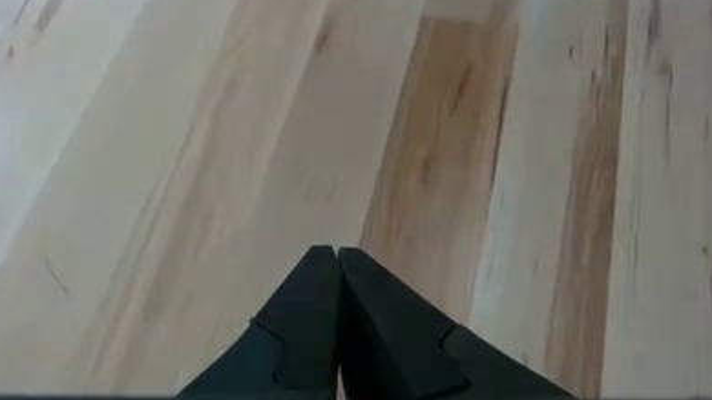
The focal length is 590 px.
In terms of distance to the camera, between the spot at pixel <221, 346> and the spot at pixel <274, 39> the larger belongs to the spot at pixel <274, 39>.
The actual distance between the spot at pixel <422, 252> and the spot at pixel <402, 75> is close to 8.2cm.
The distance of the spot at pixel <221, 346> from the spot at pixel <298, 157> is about 8.1cm.
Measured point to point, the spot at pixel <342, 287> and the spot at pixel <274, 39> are 20.6cm apart.
